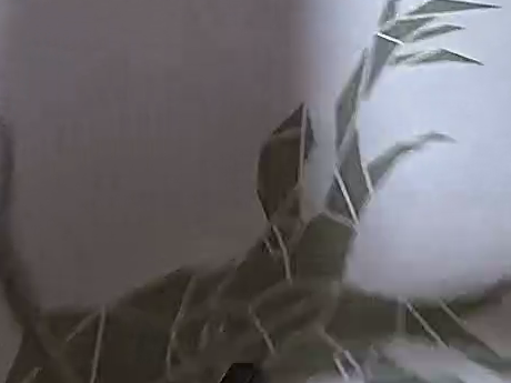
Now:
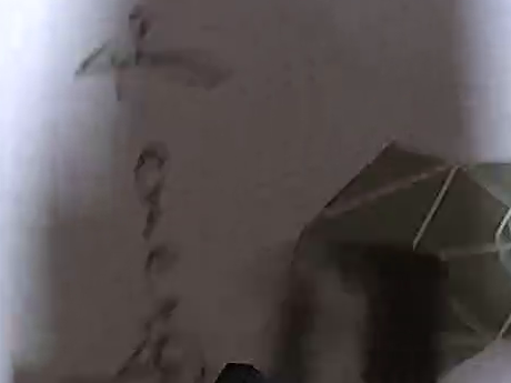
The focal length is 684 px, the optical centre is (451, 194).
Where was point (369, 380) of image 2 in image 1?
out of view
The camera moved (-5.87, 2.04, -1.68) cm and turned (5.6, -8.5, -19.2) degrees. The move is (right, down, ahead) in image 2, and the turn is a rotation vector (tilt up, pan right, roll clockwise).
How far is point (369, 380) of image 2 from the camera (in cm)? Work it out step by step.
In image 1: out of view, so can't triangulate
Estimated depth: about 13.0 cm
